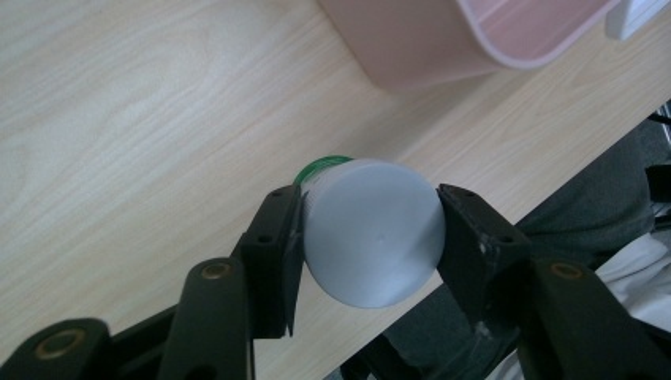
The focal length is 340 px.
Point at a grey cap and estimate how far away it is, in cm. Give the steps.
Location: (372, 231)
Opposite edges: (305, 238), (443, 221)
Size in the image = √((443 - 305)² + (238 - 221)²) = 139 px
True size ≈ 3.8 cm
Depth = focal length · true size / size in the image = 340 · 3.8 / 139 = 9.3 cm
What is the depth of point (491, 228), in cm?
7.7
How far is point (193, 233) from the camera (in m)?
0.229
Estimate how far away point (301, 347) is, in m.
0.263
